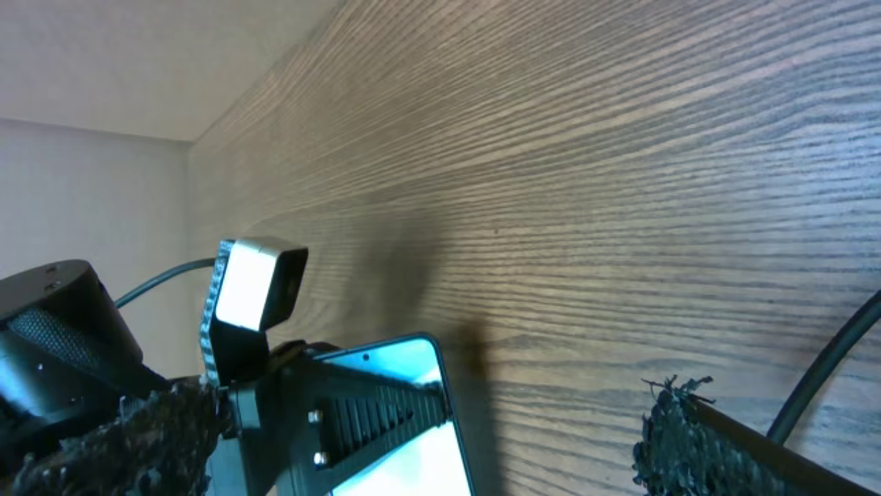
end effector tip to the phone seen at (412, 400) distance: 0.136 m
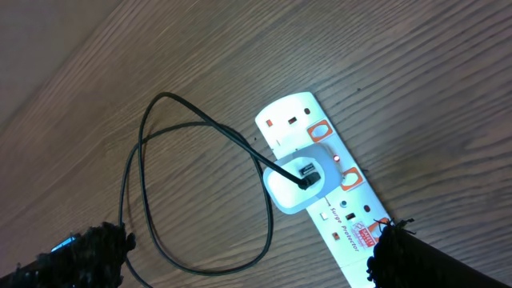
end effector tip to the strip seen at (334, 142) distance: 0.182 m
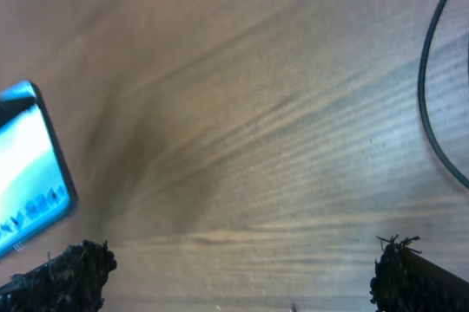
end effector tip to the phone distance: 0.171 m
